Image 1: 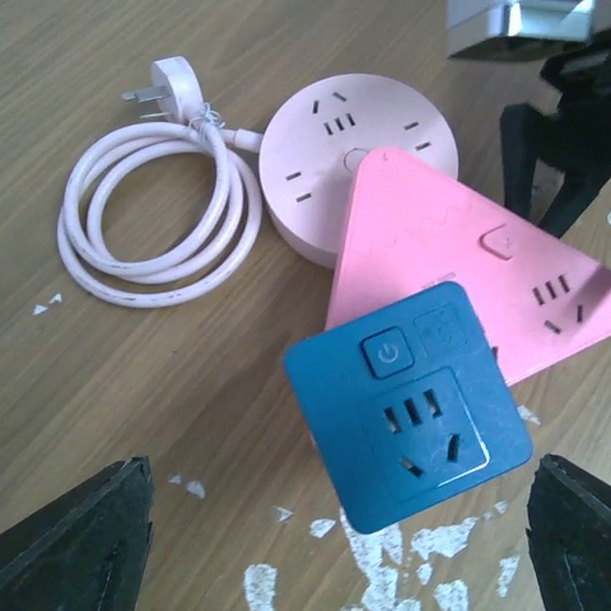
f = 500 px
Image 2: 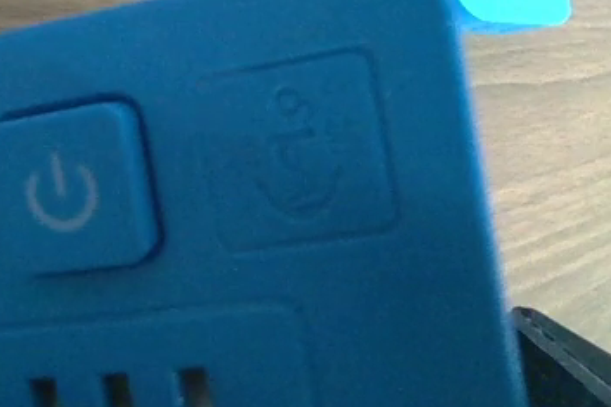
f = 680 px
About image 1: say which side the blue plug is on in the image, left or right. right
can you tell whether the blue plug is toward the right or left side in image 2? left
